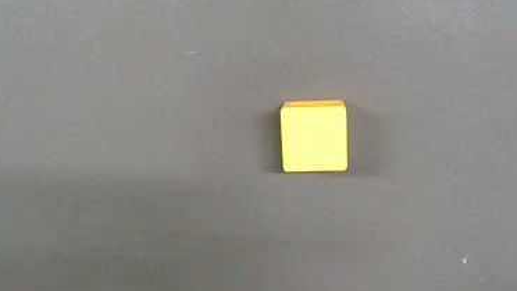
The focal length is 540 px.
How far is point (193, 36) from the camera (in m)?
0.45
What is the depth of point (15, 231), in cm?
49.5
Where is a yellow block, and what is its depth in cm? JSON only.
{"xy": [314, 124], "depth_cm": 40.8}
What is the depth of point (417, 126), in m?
0.46
